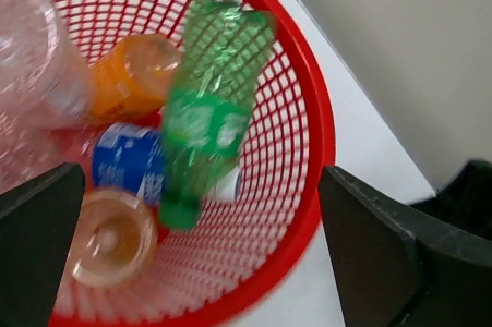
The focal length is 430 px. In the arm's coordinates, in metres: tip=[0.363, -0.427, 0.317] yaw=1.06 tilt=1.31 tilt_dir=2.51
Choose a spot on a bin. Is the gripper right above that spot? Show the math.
Bin: at (312, 134)
Where the gripper would land: (79, 255)
Offset right in the picture ≈ 0.123 m
Offset up in the picture ≈ 0.069 m
Picture right, in the arm's axes = (cos(yaw), sin(yaw)) = (cos(1.06), sin(1.06)) = (0.489, 0.872)
Picture up, in the arm's axes = (-sin(yaw), cos(yaw)) = (-0.872, 0.489)
Move = offset right · picture right + offset up · picture up = 0.123 · (0.489, 0.872) + 0.069 · (-0.872, 0.489) = (0.000, 0.141) m
New position = tip + move = (0.363, -0.427) + (0.000, 0.141) = (0.363, -0.286) m
Distance to move = √(0.000² + 0.141²) = 0.141 m
Lined up (within 0.02 m)? 0.141 ≥ 0.02, so no
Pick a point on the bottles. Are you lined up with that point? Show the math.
Bottles: at (213, 111)
Where the gripper would land: (79, 255)
Offset right in the picture ≈ 0.046 m
Offset up in the picture ≈ 0.072 m
Picture right, in the arm's axes = (cos(yaw), sin(yaw)) = (cos(1.06), sin(1.06)) = (0.489, 0.872)
Picture up, in the arm's axes = (-sin(yaw), cos(yaw)) = (-0.872, 0.489)
Move = offset right · picture right + offset up · picture up = 0.046 · (0.489, 0.872) + 0.072 · (-0.872, 0.489) = (-0.040, 0.075) m
New position = tip + move = (0.363, -0.427) + (-0.040, 0.075) = (0.323, -0.352) m
Distance to move = √((-0.040)² + 0.075²) = 0.085 m
Lined up (within 0.02 m)? 0.085 ≥ 0.02, so no
